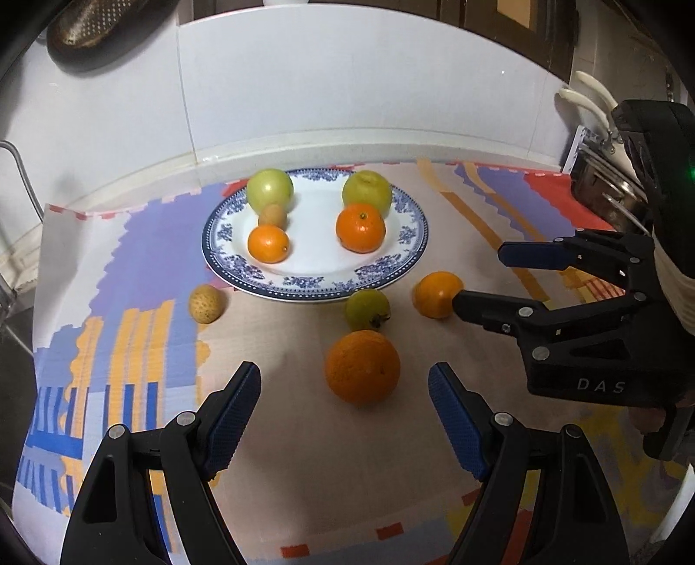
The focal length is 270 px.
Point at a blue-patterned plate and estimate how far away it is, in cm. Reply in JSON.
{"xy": [319, 271], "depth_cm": 21.0}
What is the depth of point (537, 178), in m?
0.393
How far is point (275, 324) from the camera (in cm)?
18.1
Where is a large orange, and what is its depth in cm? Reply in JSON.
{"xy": [363, 363], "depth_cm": 12.7}
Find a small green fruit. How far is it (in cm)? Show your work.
Pixel: (368, 308)
Opposite edges: (345, 310), (390, 308)
Size in the image = √((390 − 345)² + (310 − 308)²) = 45 px
True size ≈ 2.9 cm
Distance from the camera = focal length × true size / size in the image = 270 × 2.9 / 45 = 17.4 cm
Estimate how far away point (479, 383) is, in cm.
15.3
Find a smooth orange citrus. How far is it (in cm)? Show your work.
Pixel: (433, 295)
Opposite edges: (425, 316), (446, 271)
Size in the image = √((446 − 425)² + (316 − 271)²) = 50 px
True size ≈ 3.5 cm
Distance from the camera = focal length × true size / size in the image = 270 × 3.5 / 50 = 18.9 cm
